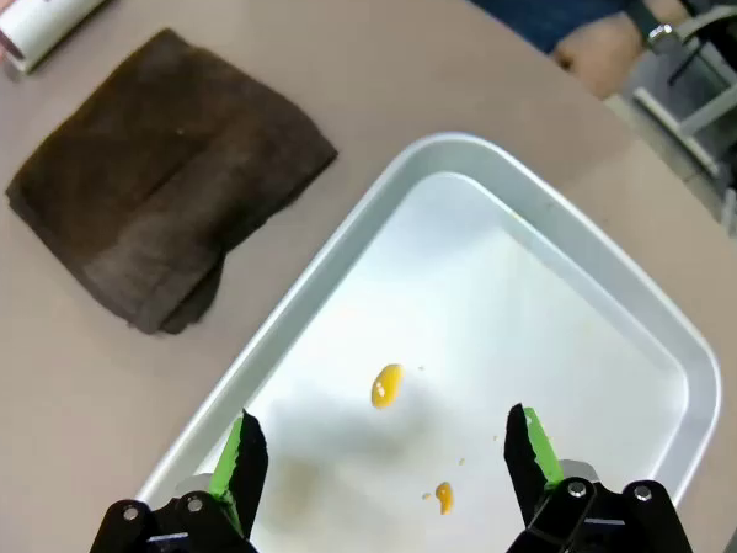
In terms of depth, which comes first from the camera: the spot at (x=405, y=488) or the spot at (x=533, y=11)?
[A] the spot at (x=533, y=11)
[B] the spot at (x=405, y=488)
B
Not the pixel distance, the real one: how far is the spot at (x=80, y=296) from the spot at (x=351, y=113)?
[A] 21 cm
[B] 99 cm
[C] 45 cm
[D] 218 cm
A
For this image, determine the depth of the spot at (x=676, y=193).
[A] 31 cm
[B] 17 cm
A
